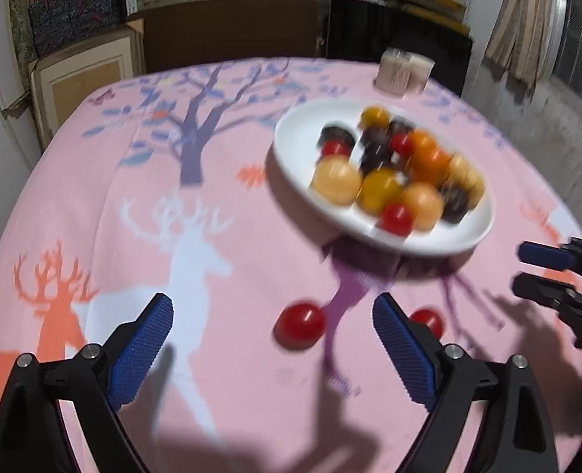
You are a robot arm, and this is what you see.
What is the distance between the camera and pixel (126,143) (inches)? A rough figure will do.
11 in
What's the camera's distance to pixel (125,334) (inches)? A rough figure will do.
3 in
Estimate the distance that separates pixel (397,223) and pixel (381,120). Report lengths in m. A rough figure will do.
0.18 m
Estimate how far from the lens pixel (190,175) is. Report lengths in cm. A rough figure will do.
25 cm
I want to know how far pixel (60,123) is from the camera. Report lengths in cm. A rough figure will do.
85 cm
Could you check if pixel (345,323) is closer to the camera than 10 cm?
nope
